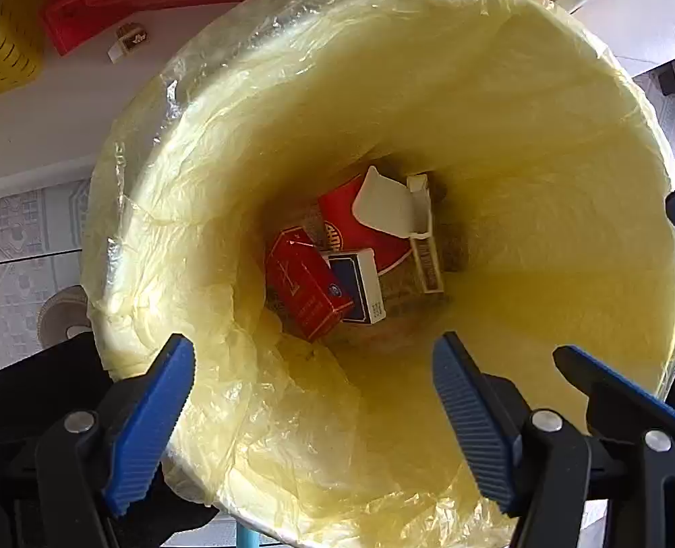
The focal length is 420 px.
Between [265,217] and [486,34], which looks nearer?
[486,34]

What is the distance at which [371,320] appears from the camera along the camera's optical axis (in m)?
0.34

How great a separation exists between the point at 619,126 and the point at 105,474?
223 mm

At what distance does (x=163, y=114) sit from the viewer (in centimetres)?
11.1

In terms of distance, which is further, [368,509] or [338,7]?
[368,509]

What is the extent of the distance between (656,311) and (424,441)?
14.3 centimetres

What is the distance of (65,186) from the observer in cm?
37.8

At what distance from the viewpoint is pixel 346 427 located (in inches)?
8.84

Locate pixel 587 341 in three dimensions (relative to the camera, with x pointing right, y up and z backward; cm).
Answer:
(14.5, -4.2, -20.8)

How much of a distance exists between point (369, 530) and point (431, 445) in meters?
0.07

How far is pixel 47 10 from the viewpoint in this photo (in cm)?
18.8

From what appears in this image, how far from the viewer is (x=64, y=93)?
279 millimetres

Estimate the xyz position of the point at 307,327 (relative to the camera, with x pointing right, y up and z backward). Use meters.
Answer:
(-0.024, -0.045, -0.343)

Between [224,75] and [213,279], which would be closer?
[224,75]

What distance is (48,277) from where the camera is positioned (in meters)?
0.39

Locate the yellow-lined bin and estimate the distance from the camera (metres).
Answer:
(621, 156), 0.162 metres

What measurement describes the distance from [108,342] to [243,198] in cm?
15.2

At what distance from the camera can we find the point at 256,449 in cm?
16.5
